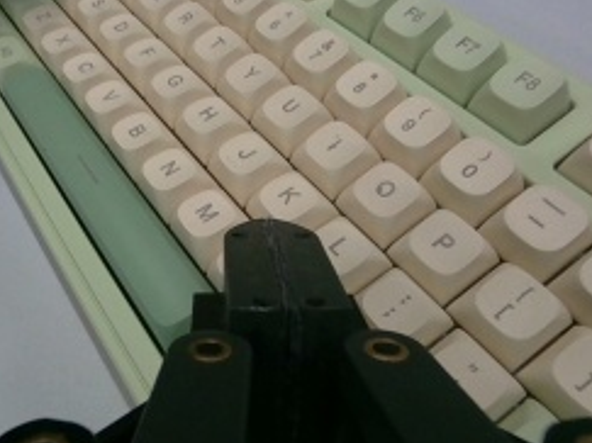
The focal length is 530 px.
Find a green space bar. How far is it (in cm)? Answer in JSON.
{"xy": [154, 271], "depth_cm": 13.0}
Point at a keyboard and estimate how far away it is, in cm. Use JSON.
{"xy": [220, 81], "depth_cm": 16.3}
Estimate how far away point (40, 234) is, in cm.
15.7
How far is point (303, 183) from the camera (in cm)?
13.4
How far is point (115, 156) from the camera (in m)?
0.157
